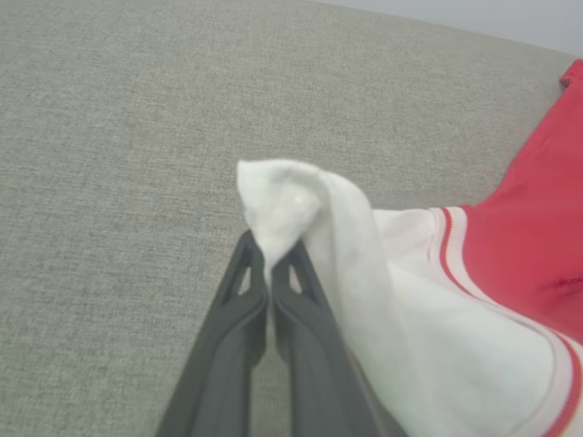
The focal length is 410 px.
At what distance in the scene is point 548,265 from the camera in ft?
0.630

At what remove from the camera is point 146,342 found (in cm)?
14.9

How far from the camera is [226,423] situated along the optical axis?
59 mm

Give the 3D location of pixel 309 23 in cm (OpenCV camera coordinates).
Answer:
(1.5, -16.7, 34.5)

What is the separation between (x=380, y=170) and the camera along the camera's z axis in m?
0.223

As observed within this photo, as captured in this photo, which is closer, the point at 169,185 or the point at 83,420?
the point at 83,420

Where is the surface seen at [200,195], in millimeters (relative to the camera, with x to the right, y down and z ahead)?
(-43, -11, 192)

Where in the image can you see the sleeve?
(422, 316)

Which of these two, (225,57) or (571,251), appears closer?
(571,251)

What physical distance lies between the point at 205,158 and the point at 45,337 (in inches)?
4.20

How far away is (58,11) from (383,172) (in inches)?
10.30

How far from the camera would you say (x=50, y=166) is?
0.188 metres

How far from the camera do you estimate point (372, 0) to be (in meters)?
0.555

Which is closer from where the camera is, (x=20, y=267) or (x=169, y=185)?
(x=20, y=267)

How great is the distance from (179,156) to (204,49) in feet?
0.365

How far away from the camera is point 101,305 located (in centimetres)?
15.4

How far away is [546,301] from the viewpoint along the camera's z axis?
0.595 ft

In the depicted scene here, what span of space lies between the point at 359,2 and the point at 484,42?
233 mm
